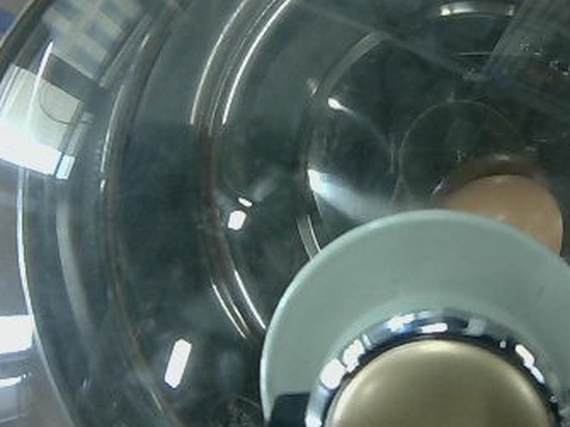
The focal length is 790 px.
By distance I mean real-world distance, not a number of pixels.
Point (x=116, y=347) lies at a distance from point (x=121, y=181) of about 4.6 centimeters.
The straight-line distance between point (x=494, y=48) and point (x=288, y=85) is 7.1 centimeters.
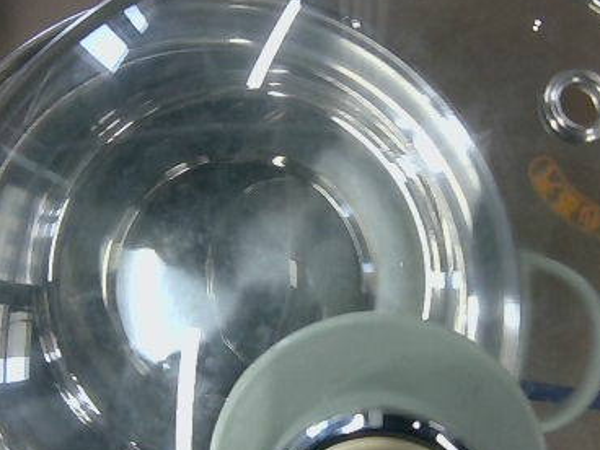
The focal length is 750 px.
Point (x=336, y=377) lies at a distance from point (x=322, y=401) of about 0.6 centimeters.
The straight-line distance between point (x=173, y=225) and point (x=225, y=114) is 4.3 centimeters.
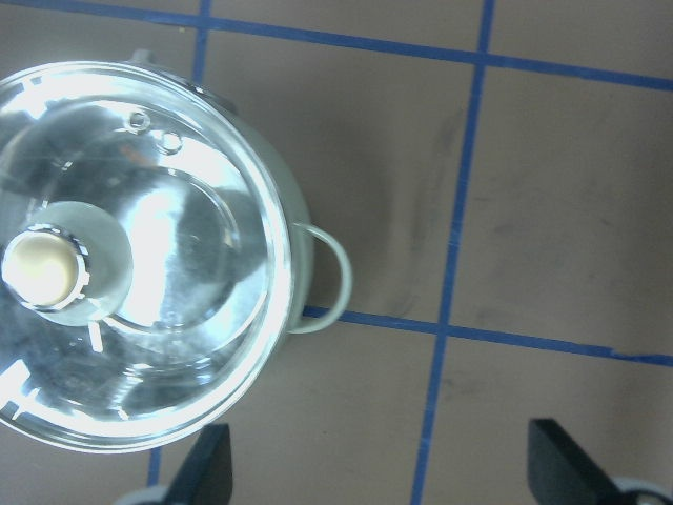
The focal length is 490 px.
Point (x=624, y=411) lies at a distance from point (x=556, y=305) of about 11.8 centimeters.
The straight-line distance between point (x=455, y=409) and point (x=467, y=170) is 21.6 centimeters.
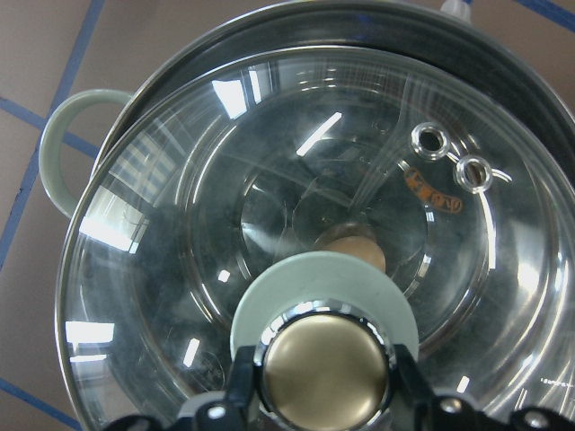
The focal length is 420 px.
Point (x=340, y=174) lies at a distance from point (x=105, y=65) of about 20.5 centimeters.
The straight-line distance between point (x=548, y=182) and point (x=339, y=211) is 11.7 centimeters.
